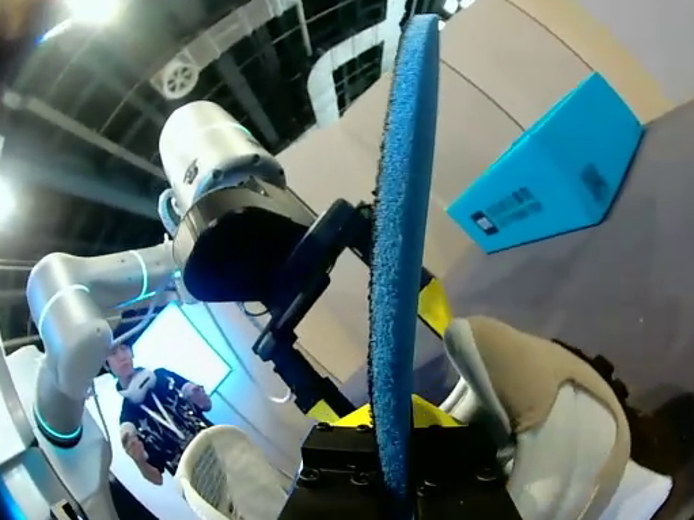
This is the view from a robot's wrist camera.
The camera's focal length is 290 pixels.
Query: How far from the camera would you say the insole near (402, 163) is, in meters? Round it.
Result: approx. 0.06 meters
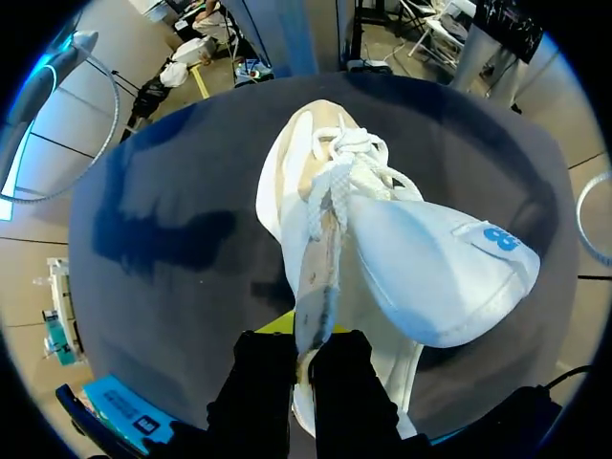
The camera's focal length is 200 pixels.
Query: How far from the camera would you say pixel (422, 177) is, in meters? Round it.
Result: approx. 0.21 meters
